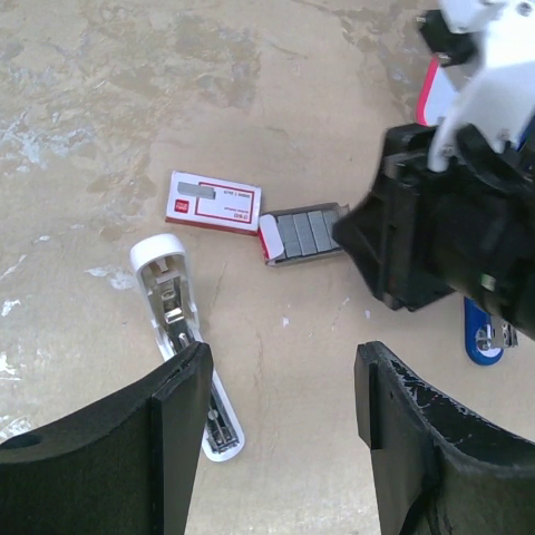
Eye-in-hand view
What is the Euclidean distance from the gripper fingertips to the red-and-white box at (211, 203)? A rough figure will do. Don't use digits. twenty-four centimetres
